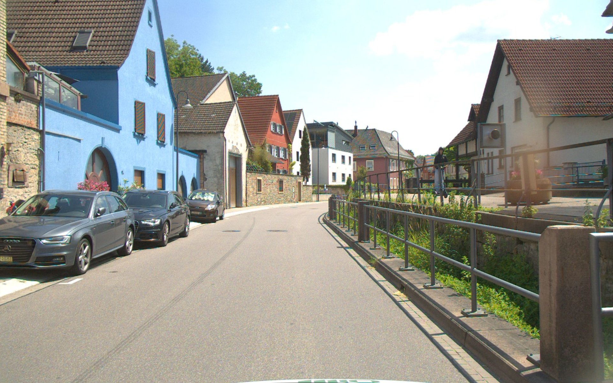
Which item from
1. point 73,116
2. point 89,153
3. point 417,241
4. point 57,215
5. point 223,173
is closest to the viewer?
point 417,241

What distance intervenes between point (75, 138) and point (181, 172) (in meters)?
15.3

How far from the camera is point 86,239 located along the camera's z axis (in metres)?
9.47

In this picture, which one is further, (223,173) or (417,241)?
(223,173)

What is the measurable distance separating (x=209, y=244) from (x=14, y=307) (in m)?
8.04

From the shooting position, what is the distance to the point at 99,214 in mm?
10078

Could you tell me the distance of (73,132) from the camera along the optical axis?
17.7 m

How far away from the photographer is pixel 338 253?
42.5 feet

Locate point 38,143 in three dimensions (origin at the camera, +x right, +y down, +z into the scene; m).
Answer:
(-8.09, -1.26, 15.29)

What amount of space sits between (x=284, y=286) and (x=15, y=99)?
10385 millimetres

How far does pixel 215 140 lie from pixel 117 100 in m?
16.4

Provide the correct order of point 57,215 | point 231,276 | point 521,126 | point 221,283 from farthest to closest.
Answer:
point 521,126, point 57,215, point 231,276, point 221,283

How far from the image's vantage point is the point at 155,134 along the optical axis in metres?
27.2

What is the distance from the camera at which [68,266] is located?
350 inches

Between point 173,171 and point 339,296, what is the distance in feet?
81.2

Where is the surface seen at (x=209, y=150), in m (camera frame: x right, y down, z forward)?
(-7.61, -2.68, 38.49)

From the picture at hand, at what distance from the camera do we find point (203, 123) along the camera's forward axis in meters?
39.5

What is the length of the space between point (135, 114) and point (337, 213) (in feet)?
34.1

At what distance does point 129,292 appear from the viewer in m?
7.74

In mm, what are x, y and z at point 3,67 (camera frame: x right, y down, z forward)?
(-7580, -2830, 12701)

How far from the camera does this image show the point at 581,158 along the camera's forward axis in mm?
27636

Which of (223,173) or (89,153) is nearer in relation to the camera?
(89,153)

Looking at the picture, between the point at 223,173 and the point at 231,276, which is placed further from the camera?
the point at 223,173
